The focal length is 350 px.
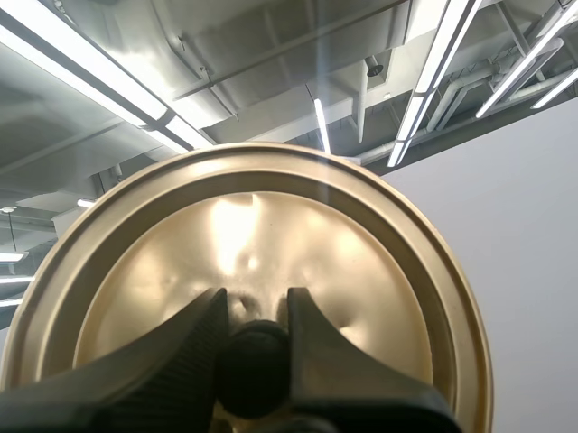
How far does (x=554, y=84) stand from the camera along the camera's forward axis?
3545mm

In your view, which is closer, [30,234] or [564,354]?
[564,354]

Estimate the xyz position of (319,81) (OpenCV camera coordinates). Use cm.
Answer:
(18.9, -106.3, 277.3)

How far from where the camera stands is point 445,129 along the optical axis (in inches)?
164.39

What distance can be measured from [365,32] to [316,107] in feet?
3.14

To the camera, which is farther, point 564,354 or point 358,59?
point 358,59

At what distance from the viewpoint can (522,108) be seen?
153.85 inches

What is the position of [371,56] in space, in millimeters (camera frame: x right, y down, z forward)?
(584, -1222, 2674)

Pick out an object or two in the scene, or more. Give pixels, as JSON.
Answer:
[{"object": "gold lid", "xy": [262, 234]}]

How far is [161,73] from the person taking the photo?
215.0 centimetres

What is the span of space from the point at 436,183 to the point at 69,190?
12.005 feet

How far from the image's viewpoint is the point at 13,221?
139.17 inches

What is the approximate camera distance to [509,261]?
0.78 metres

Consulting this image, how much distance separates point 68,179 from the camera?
289.0 cm

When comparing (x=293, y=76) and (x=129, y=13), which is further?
(x=293, y=76)

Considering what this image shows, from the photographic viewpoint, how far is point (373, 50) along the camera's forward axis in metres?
2.40

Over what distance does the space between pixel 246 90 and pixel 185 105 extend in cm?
43.7

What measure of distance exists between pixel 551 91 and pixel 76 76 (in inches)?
161.89
